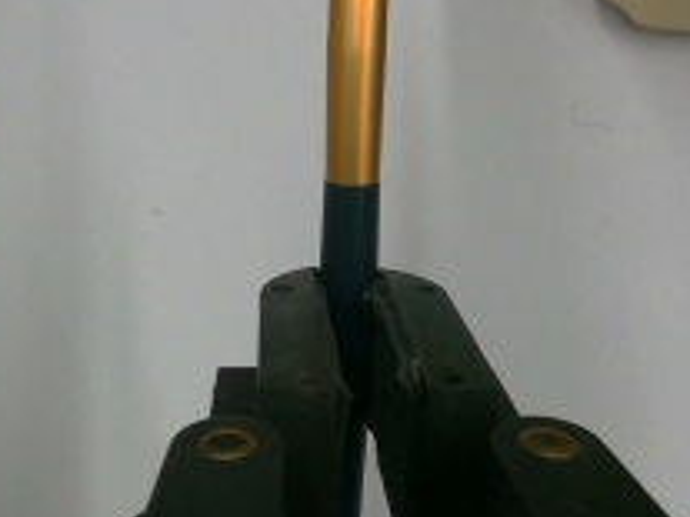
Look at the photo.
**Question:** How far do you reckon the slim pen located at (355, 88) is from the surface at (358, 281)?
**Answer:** about 23 millimetres

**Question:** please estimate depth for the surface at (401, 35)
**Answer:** about 232 millimetres

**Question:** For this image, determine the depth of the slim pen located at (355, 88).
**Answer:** about 77 millimetres

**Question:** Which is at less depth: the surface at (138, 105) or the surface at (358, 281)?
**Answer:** the surface at (358, 281)

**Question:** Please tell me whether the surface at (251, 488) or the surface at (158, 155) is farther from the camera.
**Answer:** the surface at (158, 155)

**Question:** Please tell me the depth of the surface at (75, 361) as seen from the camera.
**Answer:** about 189 millimetres

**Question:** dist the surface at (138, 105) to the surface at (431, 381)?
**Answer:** about 164 millimetres

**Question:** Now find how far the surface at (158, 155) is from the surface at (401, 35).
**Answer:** about 85 millimetres

